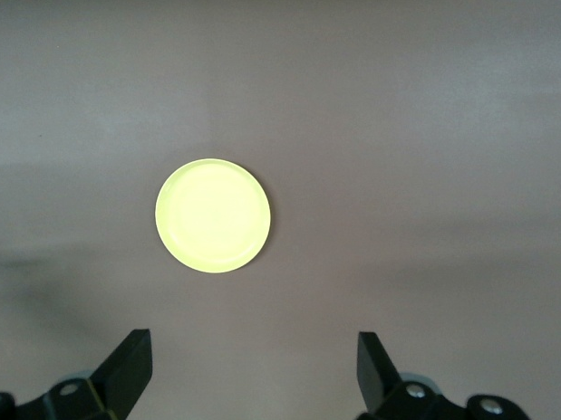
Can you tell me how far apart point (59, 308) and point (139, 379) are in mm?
585

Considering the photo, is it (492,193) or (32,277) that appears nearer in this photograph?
(492,193)

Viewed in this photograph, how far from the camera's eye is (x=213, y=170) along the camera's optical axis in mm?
553

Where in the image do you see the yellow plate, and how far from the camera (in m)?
(214, 214), 0.565 m

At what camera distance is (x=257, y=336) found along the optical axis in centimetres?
59.5

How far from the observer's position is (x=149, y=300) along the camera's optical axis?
0.597m

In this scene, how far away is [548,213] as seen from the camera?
54.2 centimetres

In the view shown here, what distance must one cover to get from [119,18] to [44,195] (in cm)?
31.1

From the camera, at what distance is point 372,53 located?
52.5 centimetres

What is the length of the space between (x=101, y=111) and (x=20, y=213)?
0.741 ft

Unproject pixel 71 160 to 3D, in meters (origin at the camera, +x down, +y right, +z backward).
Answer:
(-0.081, -0.343, -0.571)

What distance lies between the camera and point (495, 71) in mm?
519

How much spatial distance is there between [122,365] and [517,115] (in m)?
0.612

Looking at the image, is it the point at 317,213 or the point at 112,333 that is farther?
the point at 112,333

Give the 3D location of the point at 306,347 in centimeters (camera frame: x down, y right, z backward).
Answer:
(23.4, 4.5, -59.3)

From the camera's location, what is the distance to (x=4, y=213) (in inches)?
23.17

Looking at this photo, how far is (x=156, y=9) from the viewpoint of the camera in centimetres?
53.2
